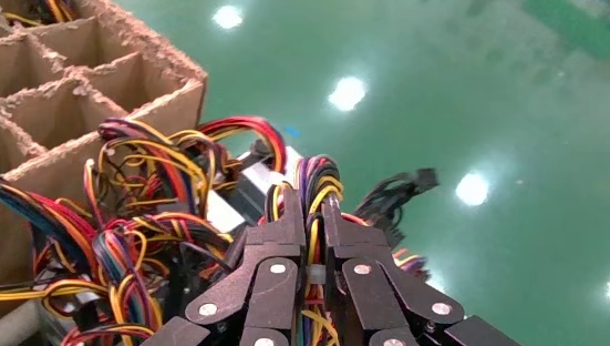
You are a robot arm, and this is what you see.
> Where along the depth axis is the spot at (575, 318), counting from the camera?
I'd estimate 204cm.
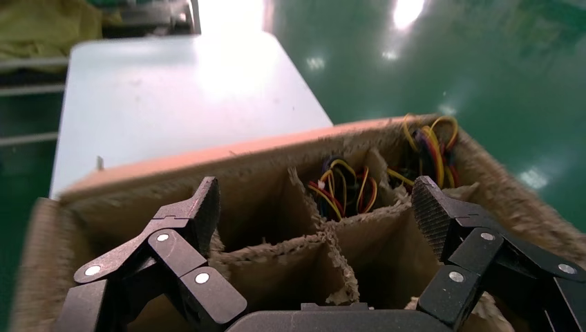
> Where along the depth axis is the spot at (284, 124), counting from the camera?
I'd estimate 72cm.
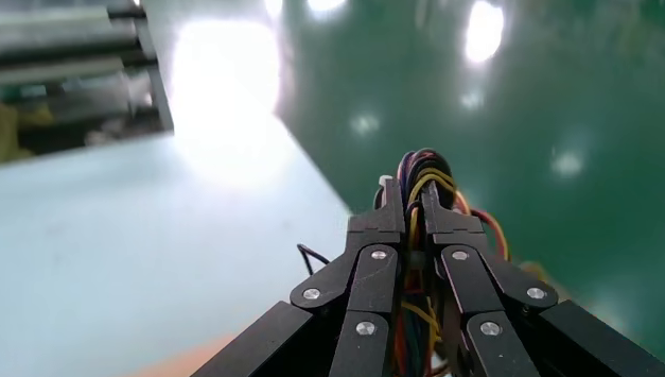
> Where along the depth axis is the spot at (160, 321), counting from the camera?
I'd estimate 63cm.
